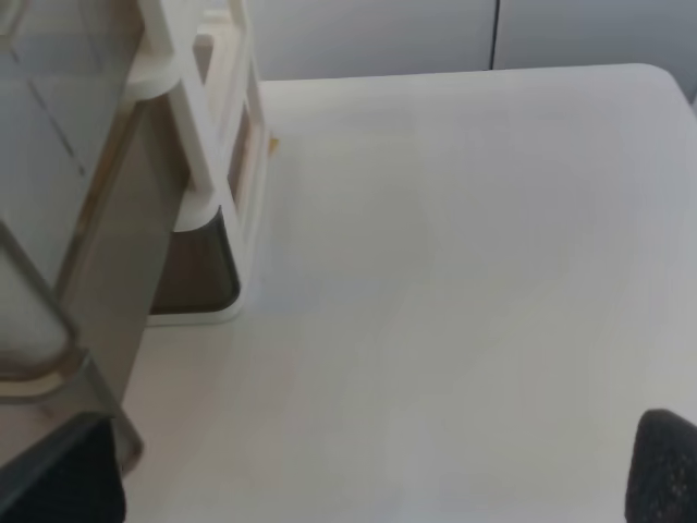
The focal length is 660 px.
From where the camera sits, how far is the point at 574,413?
1.309 feet

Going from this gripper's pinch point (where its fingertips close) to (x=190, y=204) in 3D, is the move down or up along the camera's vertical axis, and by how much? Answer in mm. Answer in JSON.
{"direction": "up", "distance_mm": 63}

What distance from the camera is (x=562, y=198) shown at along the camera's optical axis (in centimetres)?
51.2

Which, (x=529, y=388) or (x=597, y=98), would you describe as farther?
(x=597, y=98)

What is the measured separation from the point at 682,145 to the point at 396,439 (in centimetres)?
35.1

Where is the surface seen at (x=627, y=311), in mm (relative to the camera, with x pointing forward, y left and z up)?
(445, -184, -32)

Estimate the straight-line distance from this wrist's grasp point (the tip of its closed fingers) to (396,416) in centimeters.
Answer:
28.8

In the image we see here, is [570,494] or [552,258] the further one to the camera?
[552,258]

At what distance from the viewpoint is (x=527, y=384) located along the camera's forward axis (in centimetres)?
41.2

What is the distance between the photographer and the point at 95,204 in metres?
0.28

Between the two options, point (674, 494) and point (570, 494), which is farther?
point (570, 494)

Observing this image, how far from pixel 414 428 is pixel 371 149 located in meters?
0.25

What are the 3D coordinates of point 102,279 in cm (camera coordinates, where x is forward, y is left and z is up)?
(27.2, 10.1, -0.7)

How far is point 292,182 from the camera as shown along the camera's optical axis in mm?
529

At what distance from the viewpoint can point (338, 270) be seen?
0.47 meters

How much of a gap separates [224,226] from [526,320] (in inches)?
8.12

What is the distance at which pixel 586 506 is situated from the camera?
1.189 ft

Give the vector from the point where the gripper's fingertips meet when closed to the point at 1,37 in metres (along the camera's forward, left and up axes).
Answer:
(0.083, 0.109, 0.098)

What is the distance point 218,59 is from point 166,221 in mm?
153

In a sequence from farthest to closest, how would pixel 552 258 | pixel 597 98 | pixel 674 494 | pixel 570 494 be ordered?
pixel 597 98 > pixel 552 258 > pixel 570 494 > pixel 674 494

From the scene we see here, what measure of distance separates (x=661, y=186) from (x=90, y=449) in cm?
50.7

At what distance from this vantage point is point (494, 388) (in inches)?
16.16

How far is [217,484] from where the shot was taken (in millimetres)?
378

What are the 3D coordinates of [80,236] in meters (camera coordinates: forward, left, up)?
(0.262, 0.106, 0.010)

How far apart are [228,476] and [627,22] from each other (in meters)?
0.59

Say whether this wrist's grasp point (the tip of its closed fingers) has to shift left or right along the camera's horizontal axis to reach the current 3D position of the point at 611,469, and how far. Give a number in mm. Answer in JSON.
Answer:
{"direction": "right", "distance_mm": 39}

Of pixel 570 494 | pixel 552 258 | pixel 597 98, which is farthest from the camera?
pixel 597 98
